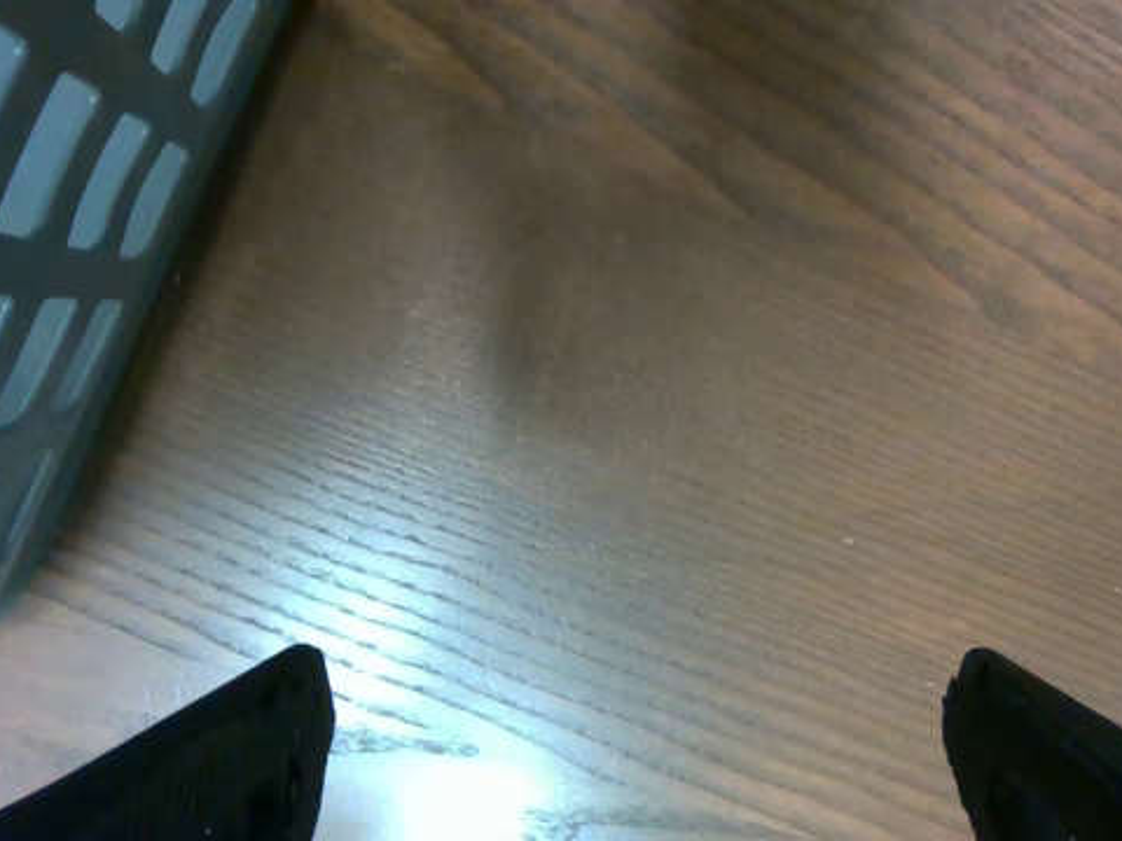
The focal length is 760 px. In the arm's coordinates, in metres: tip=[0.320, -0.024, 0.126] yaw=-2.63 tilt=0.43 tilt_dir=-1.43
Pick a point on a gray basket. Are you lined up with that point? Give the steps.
Gray basket: at (64, 101)
Spot straight below the gripper: (554, 507)
Error right in the image ≈ -0.081 m
Error up in the image ≈ 0.080 m
Image right, in the arm's axes = (cos(yaw), sin(yaw)) = (cos(-2.63), sin(-2.63)) = (-0.872, -0.490)
Image up, in the arm's axes = (-sin(yaw), cos(yaw)) = (0.490, -0.872)
Move = error right × image right + error up × image up = -0.081 × (-0.872, -0.490) + 0.080 × (0.490, -0.872) = (0.110, -0.030) m
Target = tip + move = (0.320, -0.024) + (0.110, -0.030) = (0.430, -0.054) m
Length of the move = √(0.110² + (-0.030)²) = 0.114 m
Lined up (within 0.02 m)? 0.114 ≥ 0.02, so no
